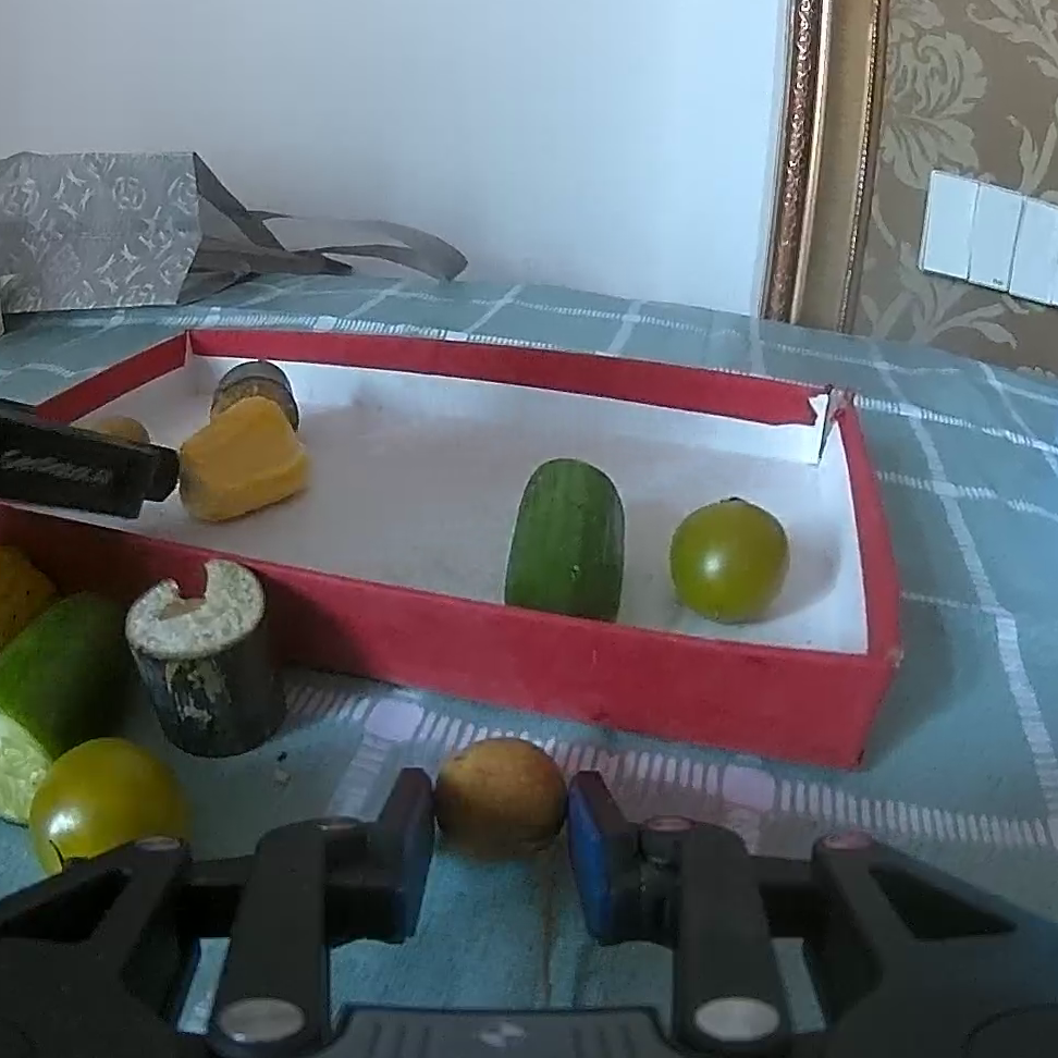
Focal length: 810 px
Suppose another picture is butted against this photo's right edge. Is the red tray located at (786, 703) nearer that shared border than the opposite edge?
yes
Hit the red tray located at (786, 703) sideways toward the nearest side edge of the frame. Which way is that, left or right?
right
